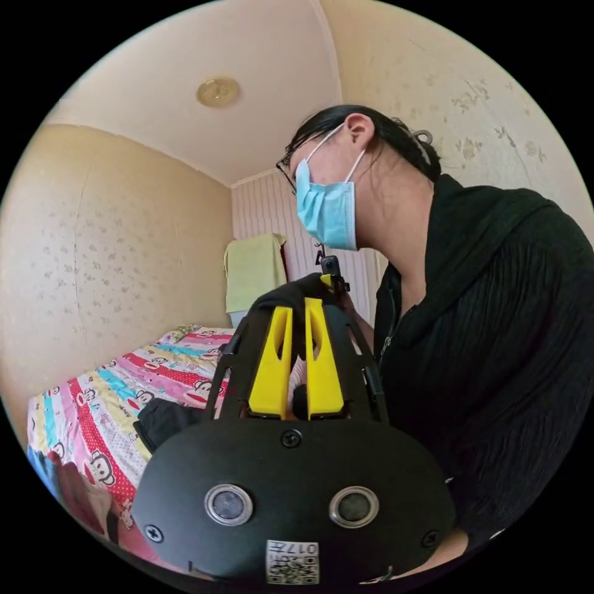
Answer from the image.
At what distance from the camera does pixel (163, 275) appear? 1.700 meters
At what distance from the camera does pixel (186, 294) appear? 2.060 meters
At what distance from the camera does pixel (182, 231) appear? 1.929 meters
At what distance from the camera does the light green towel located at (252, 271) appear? 2.713 meters
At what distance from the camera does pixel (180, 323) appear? 1.946 meters
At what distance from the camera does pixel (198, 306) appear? 2.253 meters
